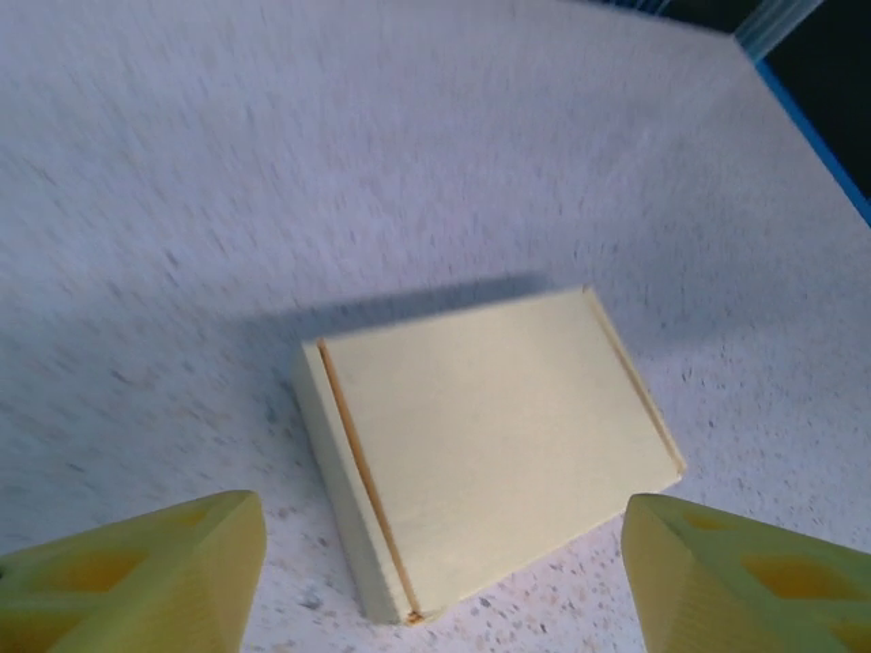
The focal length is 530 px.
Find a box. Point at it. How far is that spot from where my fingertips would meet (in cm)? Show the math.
Where the fingertips would meet: pixel (442, 520), depth: about 9.3 cm
Box: pixel (479, 436), depth: about 20.6 cm
Forward = object depth - fingertip depth = 20.6 - 9.3 = 11.3 cm
Right of the fingertips: about 1.6 cm
Down from the fingertips: about 0.9 cm
Total distance = sqrt(forward^2 + right^2 + down^2) = sqrt(11.3^2 + 1.6^2 + 0.9^2) = 11.4 cm
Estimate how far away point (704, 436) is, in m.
0.317
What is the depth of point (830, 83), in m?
0.632
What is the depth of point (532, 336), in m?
0.240
